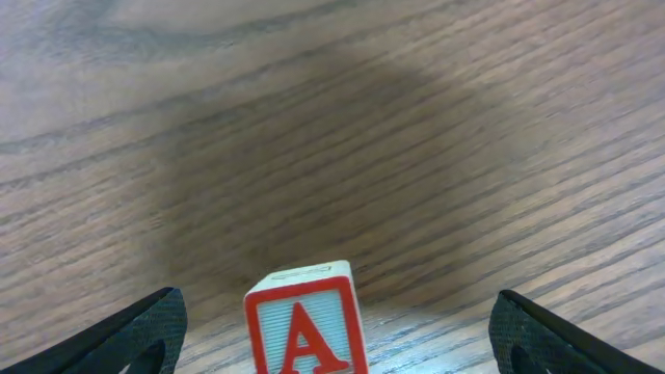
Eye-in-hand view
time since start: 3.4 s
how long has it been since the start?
3.4 s

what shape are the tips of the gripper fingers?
rounded

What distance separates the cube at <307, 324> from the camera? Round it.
4 inches.

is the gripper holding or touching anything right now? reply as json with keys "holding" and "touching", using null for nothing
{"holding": null, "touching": null}

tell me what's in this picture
a red and white block with a letter a on it sits on a wooden surface between two black gripper fingers.

